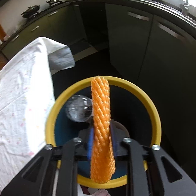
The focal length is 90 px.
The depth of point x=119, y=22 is 437 mm.
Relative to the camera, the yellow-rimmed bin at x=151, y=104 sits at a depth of 159 mm.
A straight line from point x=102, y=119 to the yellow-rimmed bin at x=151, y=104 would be 111 mm long.
